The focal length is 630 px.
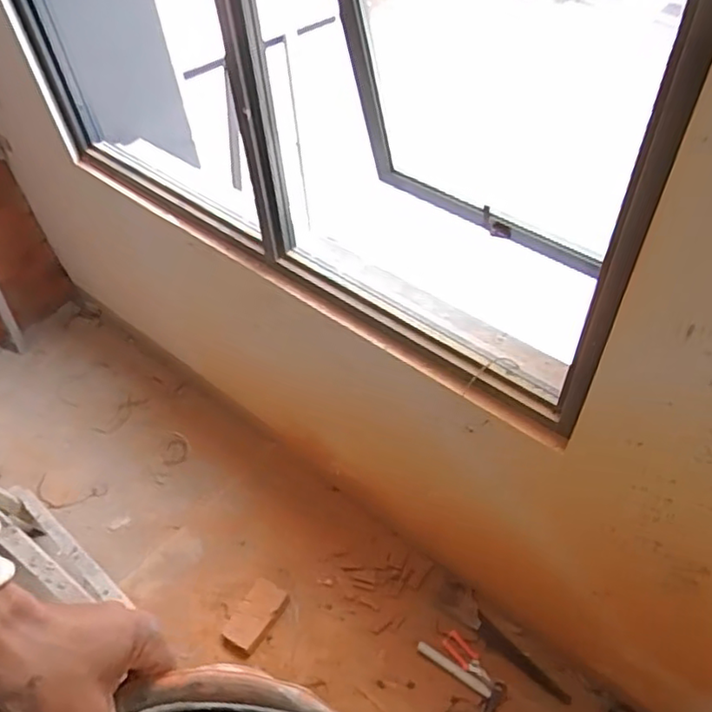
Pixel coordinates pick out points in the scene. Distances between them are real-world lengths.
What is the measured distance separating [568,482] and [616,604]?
34.3 cm

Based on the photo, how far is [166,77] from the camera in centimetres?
193.3

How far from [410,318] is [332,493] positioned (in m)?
0.866

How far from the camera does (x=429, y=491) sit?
1.779 m

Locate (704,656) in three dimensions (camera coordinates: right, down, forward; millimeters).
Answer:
(690, 595, 1187)

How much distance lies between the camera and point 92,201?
6.412ft

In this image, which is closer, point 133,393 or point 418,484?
point 418,484

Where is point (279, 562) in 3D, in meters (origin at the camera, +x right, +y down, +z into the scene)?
(-0.235, 0.633, 1.905)

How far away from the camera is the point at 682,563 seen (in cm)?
109.7

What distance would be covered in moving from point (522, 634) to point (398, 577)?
38.3cm

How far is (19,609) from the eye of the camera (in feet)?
1.046

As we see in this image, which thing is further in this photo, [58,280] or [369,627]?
[58,280]

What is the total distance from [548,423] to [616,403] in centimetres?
17.8

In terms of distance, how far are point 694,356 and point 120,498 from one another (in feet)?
5.892

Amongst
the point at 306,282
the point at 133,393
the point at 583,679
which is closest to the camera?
the point at 306,282

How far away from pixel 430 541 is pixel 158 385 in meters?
1.181

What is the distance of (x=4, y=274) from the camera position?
7.914ft

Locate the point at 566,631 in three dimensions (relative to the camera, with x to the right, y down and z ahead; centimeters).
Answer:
(54.2, 70.9, 156.1)

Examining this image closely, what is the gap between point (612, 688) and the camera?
153.8 cm

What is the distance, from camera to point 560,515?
4.203ft

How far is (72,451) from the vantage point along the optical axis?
2200 millimetres

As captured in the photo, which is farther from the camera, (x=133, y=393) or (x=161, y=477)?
(x=133, y=393)

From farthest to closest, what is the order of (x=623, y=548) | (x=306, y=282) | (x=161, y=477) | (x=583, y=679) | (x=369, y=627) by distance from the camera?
(x=161, y=477), (x=369, y=627), (x=583, y=679), (x=306, y=282), (x=623, y=548)
